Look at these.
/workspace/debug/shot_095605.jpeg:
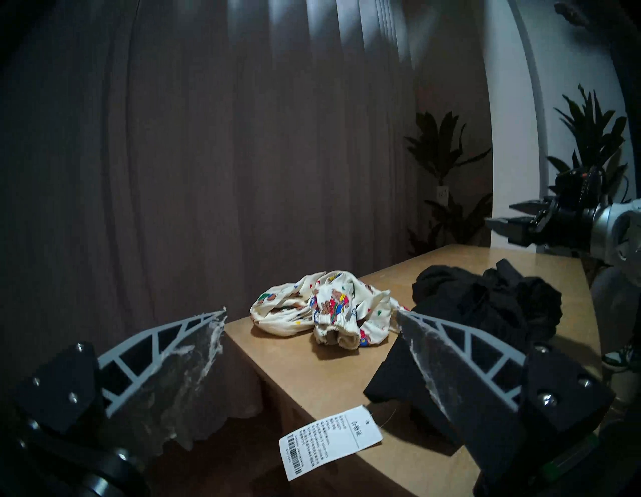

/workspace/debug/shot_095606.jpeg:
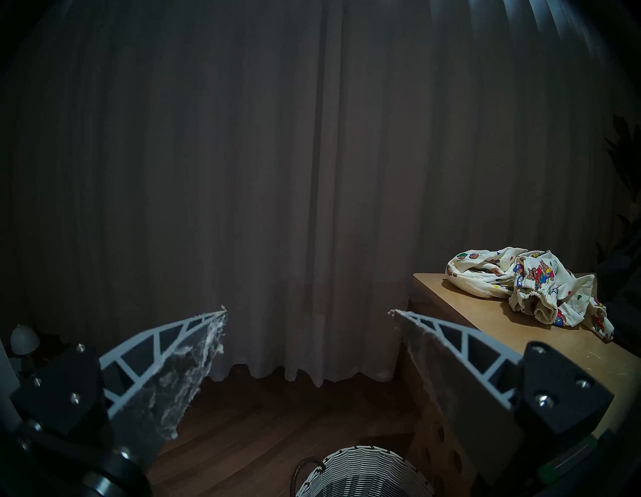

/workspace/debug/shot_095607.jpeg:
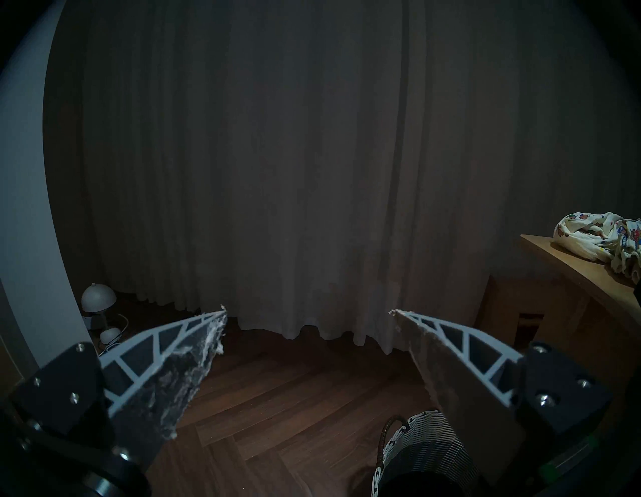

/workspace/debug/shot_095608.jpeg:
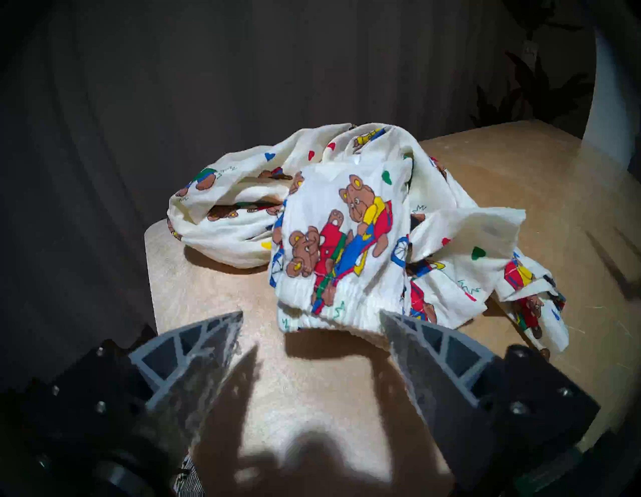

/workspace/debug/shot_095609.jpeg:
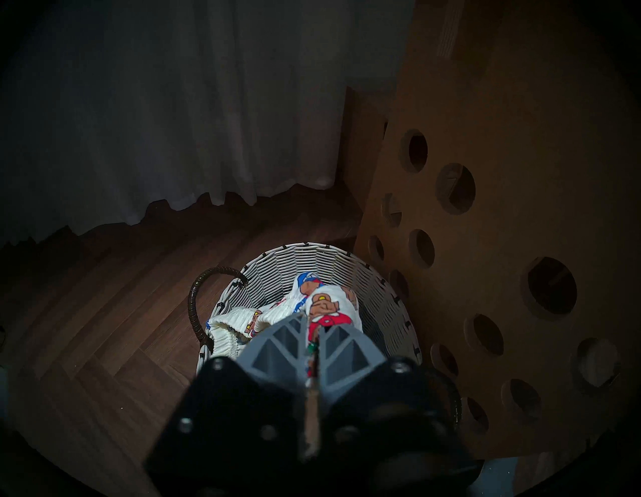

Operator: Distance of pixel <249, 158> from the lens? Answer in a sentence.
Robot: It's 90.1 centimetres away.
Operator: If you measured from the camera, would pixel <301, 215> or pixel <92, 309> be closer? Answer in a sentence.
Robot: Pixel <92, 309> sits closer.
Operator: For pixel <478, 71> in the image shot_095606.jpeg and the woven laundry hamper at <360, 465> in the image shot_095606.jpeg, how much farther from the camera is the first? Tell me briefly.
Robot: Roughly 38.4 centimetres.
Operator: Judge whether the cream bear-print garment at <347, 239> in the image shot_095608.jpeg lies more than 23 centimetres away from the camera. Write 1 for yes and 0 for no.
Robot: 0
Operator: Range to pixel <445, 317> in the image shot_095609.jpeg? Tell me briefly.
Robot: Estimated at 30.6 centimetres.
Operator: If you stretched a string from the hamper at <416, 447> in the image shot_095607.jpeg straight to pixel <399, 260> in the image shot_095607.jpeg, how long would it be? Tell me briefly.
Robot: ~67.6 centimetres
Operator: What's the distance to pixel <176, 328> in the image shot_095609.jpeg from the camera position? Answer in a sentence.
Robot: I'd estimate 66.9 centimetres.
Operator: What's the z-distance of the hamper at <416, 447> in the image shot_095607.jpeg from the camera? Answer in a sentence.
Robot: The depth is 53.0 centimetres.
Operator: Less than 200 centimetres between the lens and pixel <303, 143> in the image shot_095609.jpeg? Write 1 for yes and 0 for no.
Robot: 1
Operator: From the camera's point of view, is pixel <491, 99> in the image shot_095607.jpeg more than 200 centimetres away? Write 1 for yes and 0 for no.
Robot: 0
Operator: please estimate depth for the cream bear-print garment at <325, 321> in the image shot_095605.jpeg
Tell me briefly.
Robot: Estimated at 36.2 centimetres.
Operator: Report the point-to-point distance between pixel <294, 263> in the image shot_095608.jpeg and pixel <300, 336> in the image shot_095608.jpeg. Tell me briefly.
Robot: About 7.0 centimetres.
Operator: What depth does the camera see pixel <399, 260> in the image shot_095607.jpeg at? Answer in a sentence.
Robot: I'd say 102.6 centimetres.
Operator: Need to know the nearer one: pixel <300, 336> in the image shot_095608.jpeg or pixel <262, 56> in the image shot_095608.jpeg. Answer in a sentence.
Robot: It's pixel <300, 336> in the image shot_095608.jpeg.
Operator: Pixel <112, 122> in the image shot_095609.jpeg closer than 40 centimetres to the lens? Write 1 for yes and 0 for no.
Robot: 0
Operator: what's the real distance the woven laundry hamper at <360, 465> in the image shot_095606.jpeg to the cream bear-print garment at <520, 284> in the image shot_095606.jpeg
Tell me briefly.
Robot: ~56.1 centimetres
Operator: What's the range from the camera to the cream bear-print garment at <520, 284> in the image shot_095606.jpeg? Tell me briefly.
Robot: Roughly 32.7 centimetres.
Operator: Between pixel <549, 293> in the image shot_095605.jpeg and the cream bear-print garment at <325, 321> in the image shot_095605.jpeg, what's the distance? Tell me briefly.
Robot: Just about 37.2 centimetres.
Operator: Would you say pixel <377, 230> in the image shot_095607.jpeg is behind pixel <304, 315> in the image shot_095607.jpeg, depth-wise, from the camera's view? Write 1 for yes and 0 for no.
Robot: 0
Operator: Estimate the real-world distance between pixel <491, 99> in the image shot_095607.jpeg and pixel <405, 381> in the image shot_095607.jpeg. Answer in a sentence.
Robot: I'd say 118.8 centimetres.
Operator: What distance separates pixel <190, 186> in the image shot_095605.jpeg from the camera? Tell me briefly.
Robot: Close to 89.4 centimetres.
